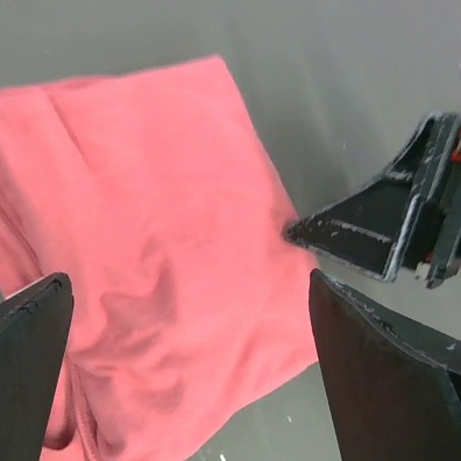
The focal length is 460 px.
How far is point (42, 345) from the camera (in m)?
0.120
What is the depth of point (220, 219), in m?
0.306
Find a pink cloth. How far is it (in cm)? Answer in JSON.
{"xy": [134, 183], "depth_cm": 28.9}
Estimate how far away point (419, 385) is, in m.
0.075
